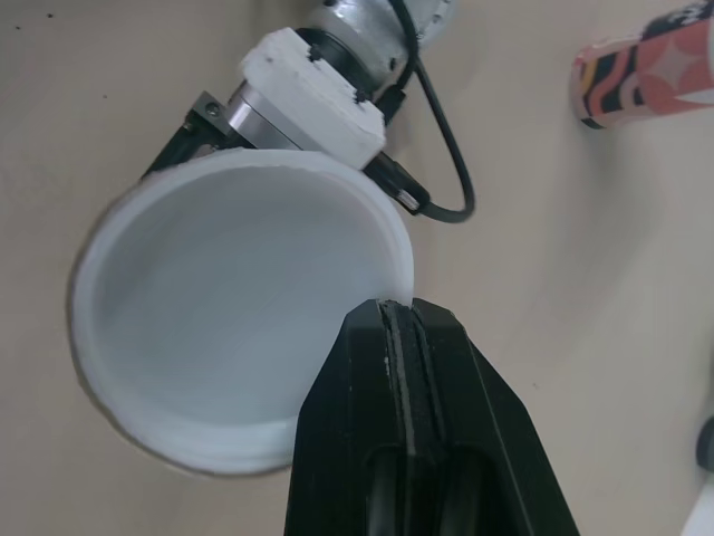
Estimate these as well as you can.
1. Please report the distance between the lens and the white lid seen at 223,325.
I'd estimate 9.9 cm.
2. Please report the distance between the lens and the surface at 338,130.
I'd estimate 10.0 cm.
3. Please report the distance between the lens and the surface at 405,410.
I'd estimate 6.2 cm.
